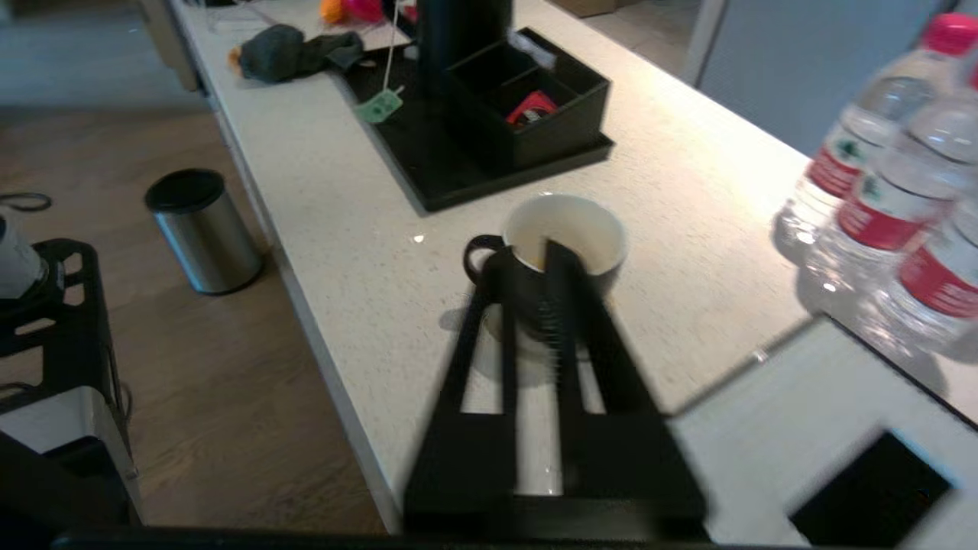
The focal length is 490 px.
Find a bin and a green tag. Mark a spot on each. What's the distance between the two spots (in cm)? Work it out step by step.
Bin: at (202, 230), depth ≈ 135.3 cm
Green tag: at (378, 108), depth ≈ 62.2 cm
Offset across the image ≈ 65.8 cm
Depth offset = 135.3 − 62.2 = 73.1 cm
Straight-line distance = √(offset across the image² + depth offset²) = √(65.8² + 73.1²) = 98.4 cm
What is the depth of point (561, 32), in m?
0.807
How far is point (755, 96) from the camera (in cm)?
154.8
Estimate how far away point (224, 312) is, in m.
1.454
